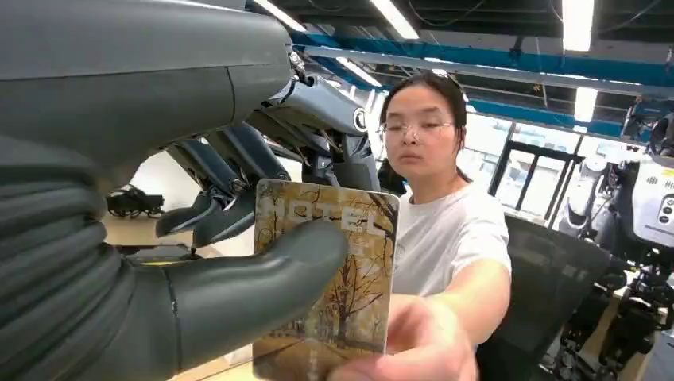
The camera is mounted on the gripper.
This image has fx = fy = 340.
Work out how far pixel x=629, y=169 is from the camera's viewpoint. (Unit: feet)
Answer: roughly 5.3 ft
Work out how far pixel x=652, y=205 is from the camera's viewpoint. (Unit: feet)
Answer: roughly 5.0 ft
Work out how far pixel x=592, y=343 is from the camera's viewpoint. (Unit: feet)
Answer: roughly 5.2 ft
